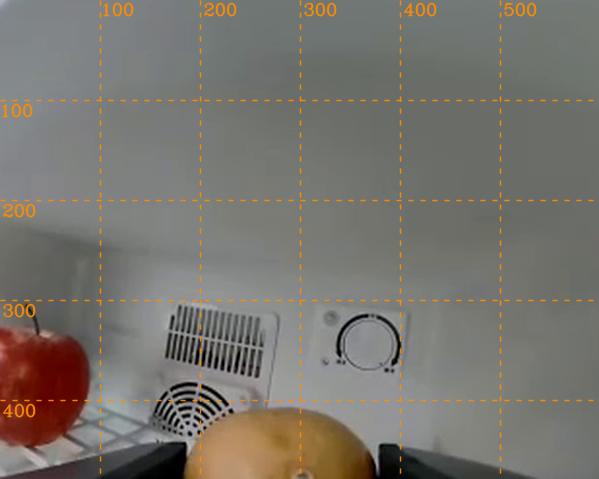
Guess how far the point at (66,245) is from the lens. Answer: Approx. 239 millimeters.
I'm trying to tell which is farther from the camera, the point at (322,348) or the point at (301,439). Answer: The point at (322,348).
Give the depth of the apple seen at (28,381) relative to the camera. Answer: Approx. 105 millimeters.
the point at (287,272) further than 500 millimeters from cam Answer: No.
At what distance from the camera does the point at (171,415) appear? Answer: Approx. 191 millimeters.
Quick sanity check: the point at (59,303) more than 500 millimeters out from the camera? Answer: No.
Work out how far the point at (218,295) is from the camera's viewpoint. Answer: Approx. 224 millimeters.
